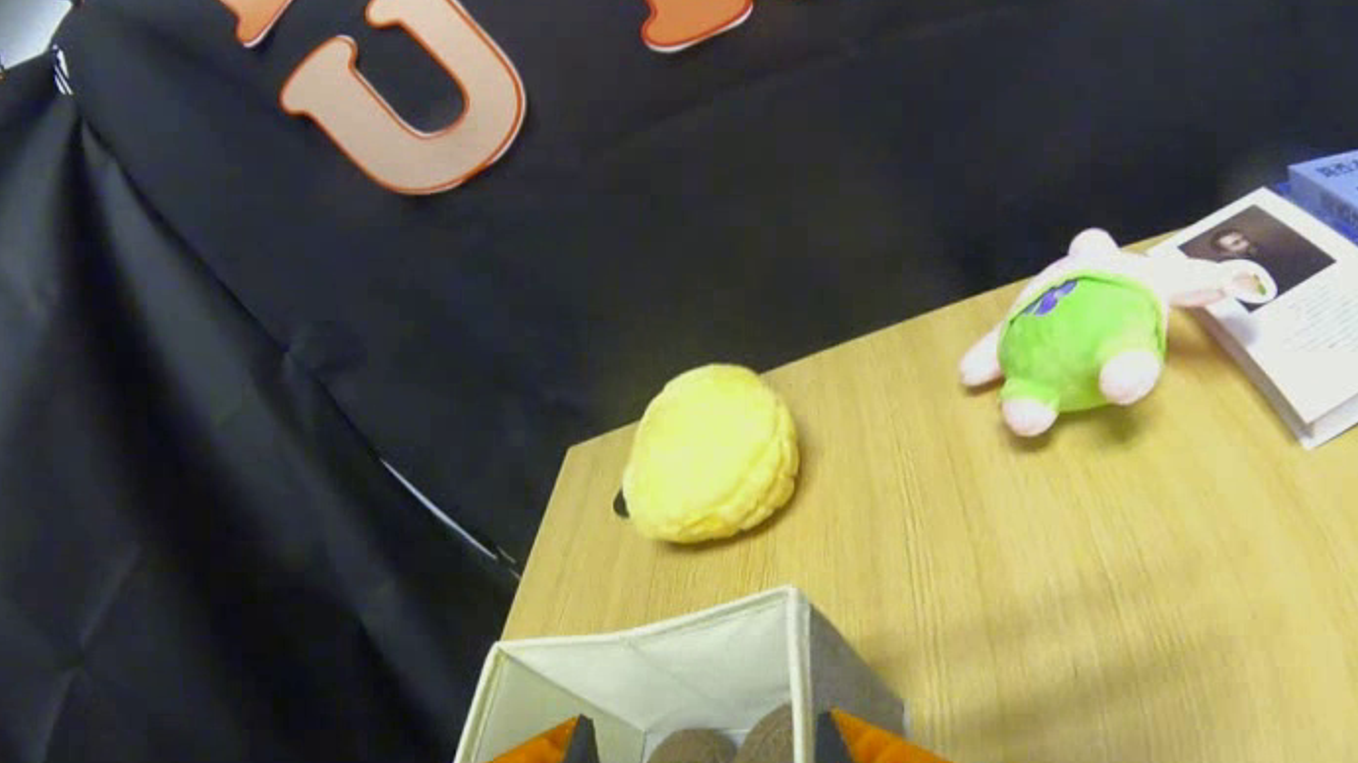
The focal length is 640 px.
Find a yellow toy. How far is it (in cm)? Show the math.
Position in the image: (712, 453)
Opposite edges: (631, 453), (798, 453)
Size in pixels = 798 - 631 = 167 px
Physical size ~ 13.2 cm
Depth = focal length * physical size / size in pixels = 640 * 13.2 / 167 = 50.6 cm
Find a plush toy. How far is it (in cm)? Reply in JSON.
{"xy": [1079, 339], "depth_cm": 36.9}
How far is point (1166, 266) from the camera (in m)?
0.352
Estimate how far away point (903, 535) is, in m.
0.456
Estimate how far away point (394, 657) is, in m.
0.815
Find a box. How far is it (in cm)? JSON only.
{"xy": [704, 669], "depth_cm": 30.2}
